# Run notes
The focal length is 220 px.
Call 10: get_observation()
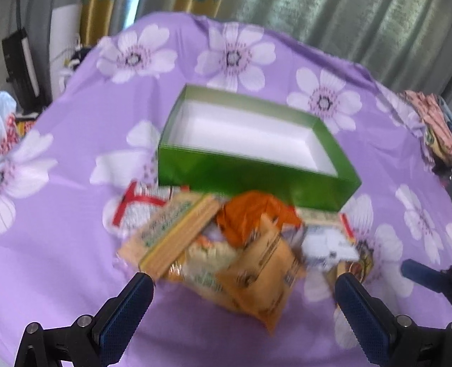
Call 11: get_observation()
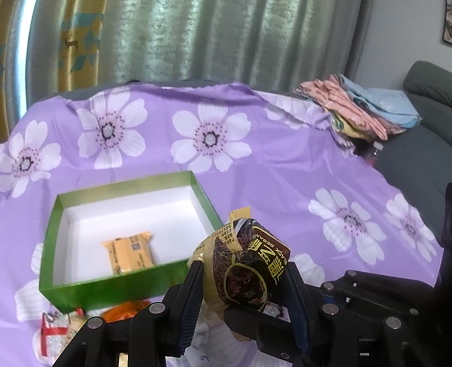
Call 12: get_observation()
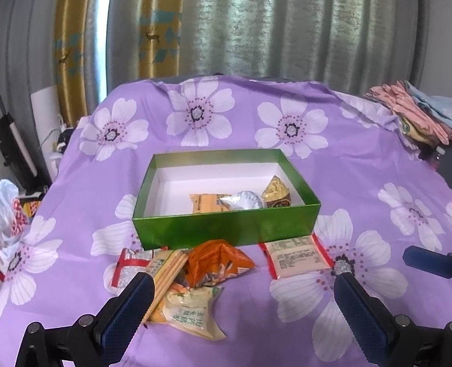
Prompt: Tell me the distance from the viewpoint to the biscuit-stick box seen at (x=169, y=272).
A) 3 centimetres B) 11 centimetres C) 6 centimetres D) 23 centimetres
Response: D

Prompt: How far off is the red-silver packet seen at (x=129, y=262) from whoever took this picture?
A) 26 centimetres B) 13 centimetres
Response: A

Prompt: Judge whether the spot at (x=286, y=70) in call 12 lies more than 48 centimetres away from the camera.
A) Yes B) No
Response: A

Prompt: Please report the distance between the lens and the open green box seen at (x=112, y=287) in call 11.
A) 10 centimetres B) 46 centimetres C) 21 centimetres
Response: C

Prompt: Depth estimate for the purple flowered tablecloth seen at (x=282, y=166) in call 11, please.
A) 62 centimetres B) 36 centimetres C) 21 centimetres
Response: A

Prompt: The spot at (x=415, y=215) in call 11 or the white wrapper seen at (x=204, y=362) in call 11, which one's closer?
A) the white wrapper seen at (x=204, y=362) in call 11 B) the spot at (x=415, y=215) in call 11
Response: A

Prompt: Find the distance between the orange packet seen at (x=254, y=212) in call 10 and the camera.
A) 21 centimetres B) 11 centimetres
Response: A

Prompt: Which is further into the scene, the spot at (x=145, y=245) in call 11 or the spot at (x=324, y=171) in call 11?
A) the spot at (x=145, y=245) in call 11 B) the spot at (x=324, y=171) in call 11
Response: B

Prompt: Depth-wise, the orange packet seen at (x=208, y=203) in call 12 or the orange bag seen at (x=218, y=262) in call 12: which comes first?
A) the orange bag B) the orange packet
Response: A

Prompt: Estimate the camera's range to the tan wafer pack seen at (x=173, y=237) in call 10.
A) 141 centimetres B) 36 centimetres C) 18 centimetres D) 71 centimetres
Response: C

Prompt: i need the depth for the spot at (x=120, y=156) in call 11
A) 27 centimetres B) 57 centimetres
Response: B

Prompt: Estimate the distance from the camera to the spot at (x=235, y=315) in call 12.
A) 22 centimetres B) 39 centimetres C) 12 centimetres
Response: A

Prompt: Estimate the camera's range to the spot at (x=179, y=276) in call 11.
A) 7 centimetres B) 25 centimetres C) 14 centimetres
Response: B

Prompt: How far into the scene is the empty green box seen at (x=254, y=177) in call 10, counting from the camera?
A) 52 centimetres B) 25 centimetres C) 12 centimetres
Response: B

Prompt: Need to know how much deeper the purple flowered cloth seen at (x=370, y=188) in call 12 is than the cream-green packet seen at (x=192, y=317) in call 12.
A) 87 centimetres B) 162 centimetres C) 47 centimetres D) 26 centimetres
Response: D

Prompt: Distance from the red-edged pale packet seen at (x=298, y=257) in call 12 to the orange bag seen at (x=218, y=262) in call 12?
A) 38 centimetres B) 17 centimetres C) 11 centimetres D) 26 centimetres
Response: C

